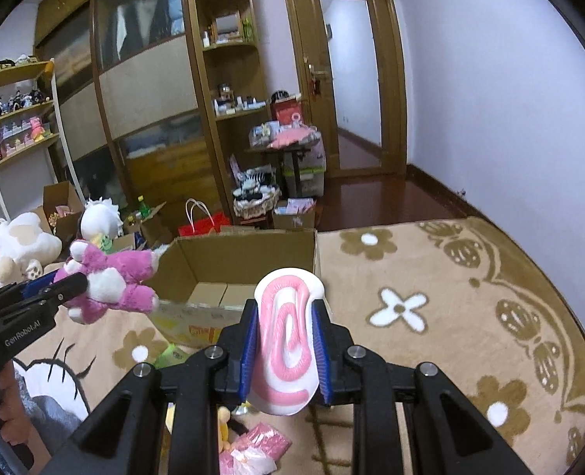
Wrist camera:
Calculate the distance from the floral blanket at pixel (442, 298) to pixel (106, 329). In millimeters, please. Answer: About 613 mm.
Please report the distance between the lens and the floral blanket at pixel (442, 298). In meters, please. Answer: Its depth is about 0.317 m.
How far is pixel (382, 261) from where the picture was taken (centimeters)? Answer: It's 42.2 cm away.
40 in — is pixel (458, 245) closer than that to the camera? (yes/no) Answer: yes
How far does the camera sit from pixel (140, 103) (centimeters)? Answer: It's about 103.9 cm away.
